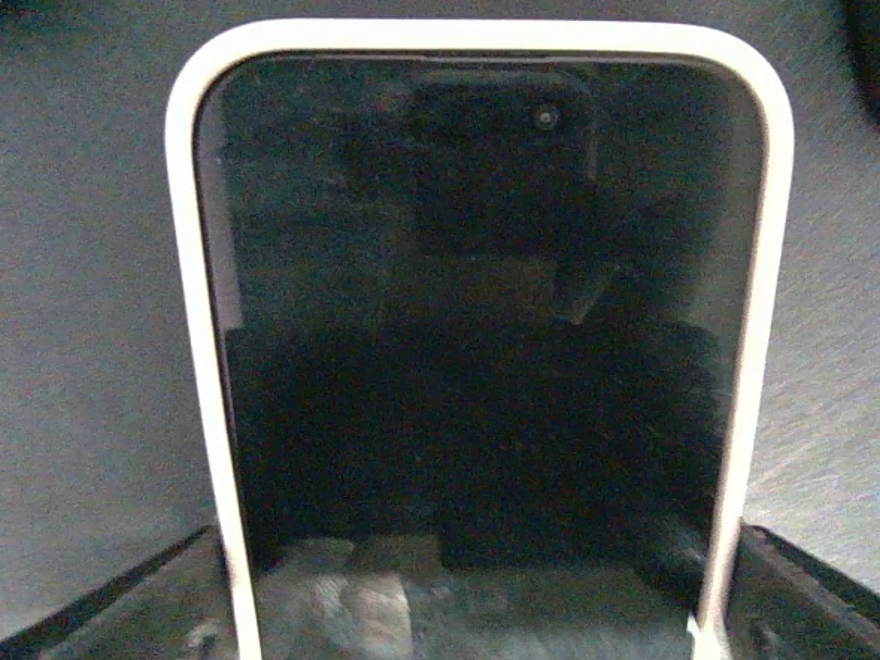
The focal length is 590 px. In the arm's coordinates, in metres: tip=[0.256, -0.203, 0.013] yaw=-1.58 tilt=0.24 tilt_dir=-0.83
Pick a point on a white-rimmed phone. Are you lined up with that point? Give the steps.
White-rimmed phone: pixel (479, 245)
Spot straight below the gripper: (483, 556)
Offset right in the image: about -0.001 m
Offset up in the image: about 0.051 m
Image right, in the arm's axes = (cos(yaw), sin(yaw)) = (cos(-1.58), sin(-1.58)) = (-0.009, -1.000)
Image up, in the arm's axes = (-sin(yaw), cos(yaw)) = (1.000, -0.009)
Move = offset right * image right + offset up * image up = -0.001 * (-0.009, -1.000) + 0.051 * (1.000, -0.009) = (0.051, 0.001) m
Goal = tip + move = (0.256, -0.203) + (0.051, 0.001) = (0.307, -0.202) m
Distance to move = sqrt(0.051^2 + 0.001^2) = 0.051 m
Lined up (within 0.02 m)? 0.051 >= 0.02, so no
